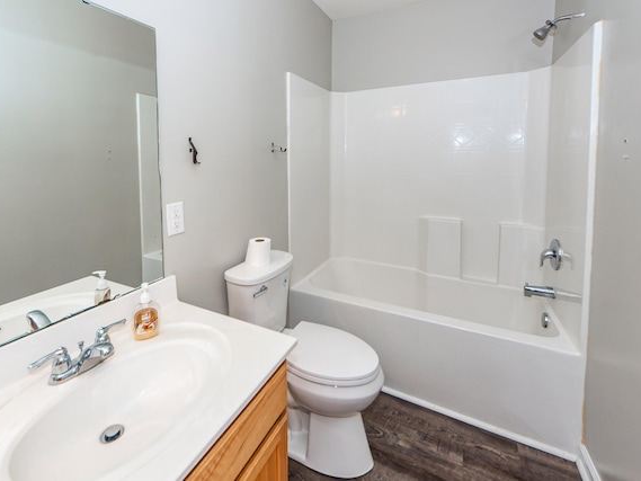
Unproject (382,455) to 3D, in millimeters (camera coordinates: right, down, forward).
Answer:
(285, 998, 1567)

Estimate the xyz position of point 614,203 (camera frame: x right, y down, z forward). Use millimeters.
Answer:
(1077, -137, 1264)

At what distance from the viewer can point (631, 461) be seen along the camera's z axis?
1.13 meters

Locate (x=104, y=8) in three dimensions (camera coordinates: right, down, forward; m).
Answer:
(-0.65, -0.70, 0.99)

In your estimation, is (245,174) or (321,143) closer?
(245,174)

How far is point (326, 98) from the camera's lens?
2.47 metres

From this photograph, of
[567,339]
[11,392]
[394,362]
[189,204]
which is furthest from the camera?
[394,362]

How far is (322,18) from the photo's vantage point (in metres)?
2.38

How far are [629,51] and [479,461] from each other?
1.71 meters

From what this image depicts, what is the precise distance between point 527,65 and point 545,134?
17.1 inches

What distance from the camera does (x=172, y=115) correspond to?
1.23 m

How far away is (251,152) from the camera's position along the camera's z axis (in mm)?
1687

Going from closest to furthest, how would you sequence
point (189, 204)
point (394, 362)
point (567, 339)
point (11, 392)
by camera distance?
point (11, 392) < point (189, 204) < point (567, 339) < point (394, 362)

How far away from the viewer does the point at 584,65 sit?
1.51 m

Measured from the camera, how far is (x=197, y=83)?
1335 mm

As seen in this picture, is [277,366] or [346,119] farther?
[346,119]

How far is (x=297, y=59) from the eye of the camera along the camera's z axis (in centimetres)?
208

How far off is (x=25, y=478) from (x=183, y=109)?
3.80 ft

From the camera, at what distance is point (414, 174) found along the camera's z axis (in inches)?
96.8

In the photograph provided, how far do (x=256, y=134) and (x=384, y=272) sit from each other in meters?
1.47

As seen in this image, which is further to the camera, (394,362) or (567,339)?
(394,362)

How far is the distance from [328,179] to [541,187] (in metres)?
1.40

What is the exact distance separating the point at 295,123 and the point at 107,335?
1564 millimetres
